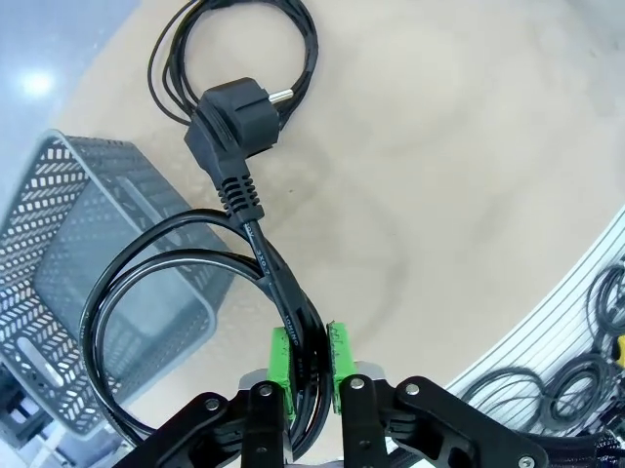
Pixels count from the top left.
> Give the depth of the spot at pixel x=382, y=78 relative to the camera. (Unit: centimeters) A rough figure will do. Spell it out.
thirty-three centimetres
> farther from camera: the spot at pixel x=485, y=370 than the spot at pixel x=104, y=182? Answer yes or no.
yes
> 20 centimetres — is the spot at pixel x=111, y=71 closer than that to the camera? Answer yes or no.
no
> From this vantage point, how far off is the spot at pixel x=241, y=205, in centimeters? A rough figure will do. Spell it out.
thirteen centimetres
